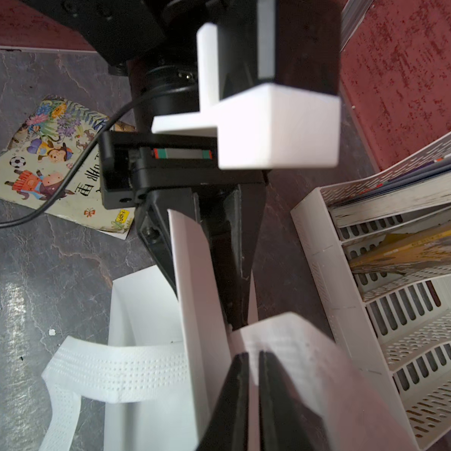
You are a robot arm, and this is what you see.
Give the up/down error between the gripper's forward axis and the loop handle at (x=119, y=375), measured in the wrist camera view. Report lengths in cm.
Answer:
down by 3.1
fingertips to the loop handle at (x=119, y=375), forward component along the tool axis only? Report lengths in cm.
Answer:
1.8
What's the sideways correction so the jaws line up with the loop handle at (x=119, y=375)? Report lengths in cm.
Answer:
left by 6.5
